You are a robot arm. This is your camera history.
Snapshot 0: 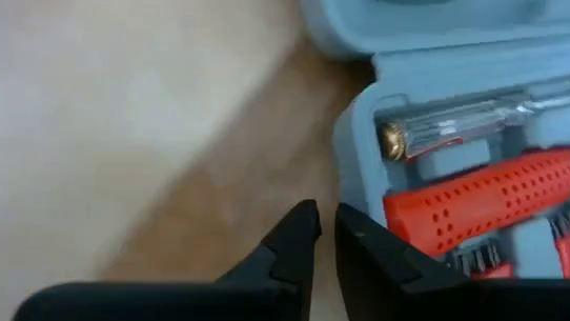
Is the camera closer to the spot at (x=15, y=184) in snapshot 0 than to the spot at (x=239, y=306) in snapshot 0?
Nope
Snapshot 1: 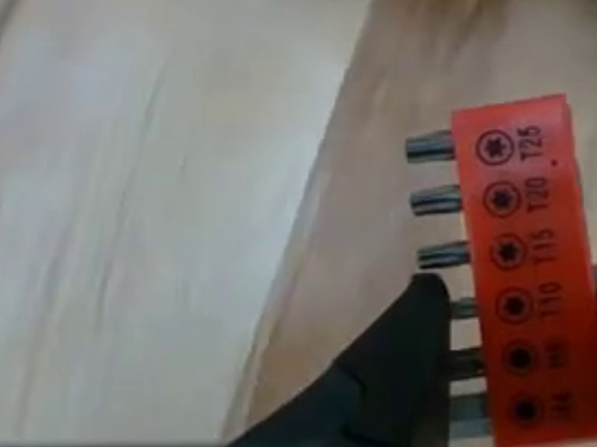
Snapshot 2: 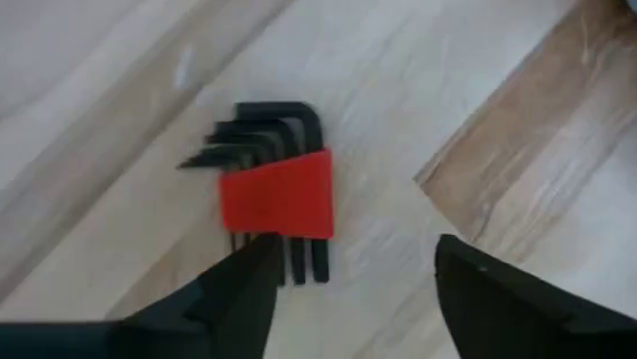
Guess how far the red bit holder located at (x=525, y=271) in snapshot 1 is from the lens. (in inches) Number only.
3.7
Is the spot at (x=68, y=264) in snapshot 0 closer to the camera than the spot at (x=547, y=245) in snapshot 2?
Yep
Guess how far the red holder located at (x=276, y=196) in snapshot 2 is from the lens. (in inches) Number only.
4.3
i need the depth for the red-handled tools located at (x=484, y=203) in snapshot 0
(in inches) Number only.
4.4
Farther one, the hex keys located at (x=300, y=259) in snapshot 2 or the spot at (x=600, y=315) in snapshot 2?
hex keys located at (x=300, y=259) in snapshot 2
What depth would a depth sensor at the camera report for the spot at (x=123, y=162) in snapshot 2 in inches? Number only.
4.1
